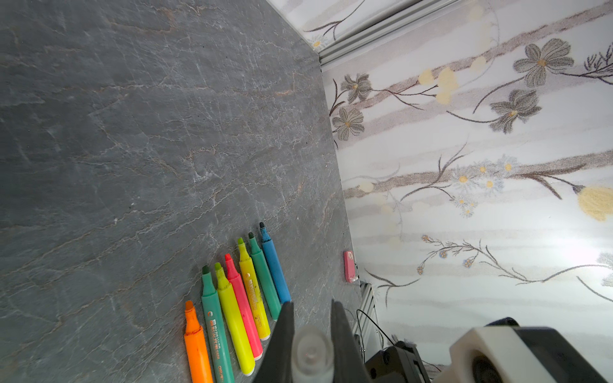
1.2 m — is the spot at pixel (438, 340) closer than that to the camera?
a) Yes
b) No
Answer: a) Yes
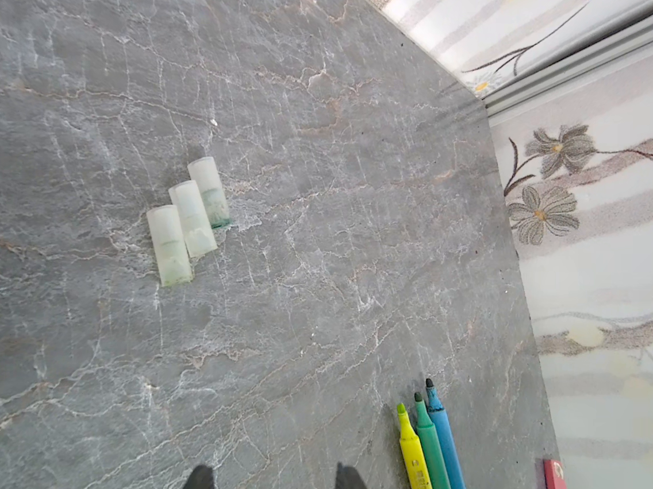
0.1 m — is the spot at pixel (244, 423) closer than that to the camera?
a) No
b) Yes
Answer: a) No
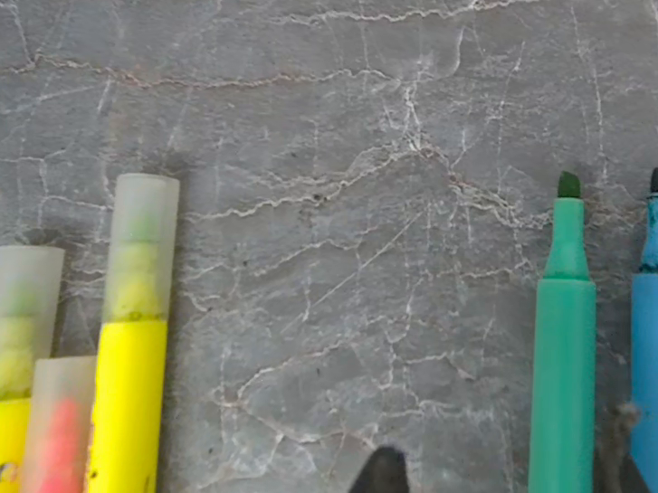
0.1 m — is the spot at pixel (551, 249) closer than that to the camera?
a) No
b) Yes
Answer: a) No
